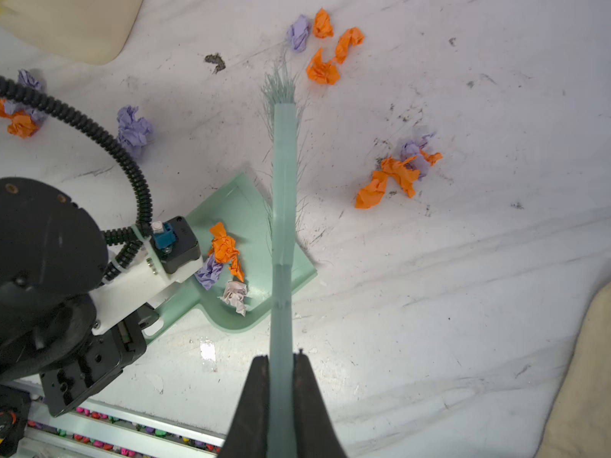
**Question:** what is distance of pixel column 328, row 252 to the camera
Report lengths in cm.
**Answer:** Roughly 31.7 cm.

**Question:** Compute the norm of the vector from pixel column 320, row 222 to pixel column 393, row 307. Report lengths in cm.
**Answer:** It comes to 12.4 cm.

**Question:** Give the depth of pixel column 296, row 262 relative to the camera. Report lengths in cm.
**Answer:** 31.4 cm from the camera.

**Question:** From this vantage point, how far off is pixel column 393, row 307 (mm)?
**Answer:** The camera is 313 mm from pixel column 393, row 307.

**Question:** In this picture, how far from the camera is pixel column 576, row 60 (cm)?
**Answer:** The depth is 33.4 cm.

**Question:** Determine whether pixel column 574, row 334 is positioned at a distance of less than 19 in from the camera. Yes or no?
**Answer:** Yes.

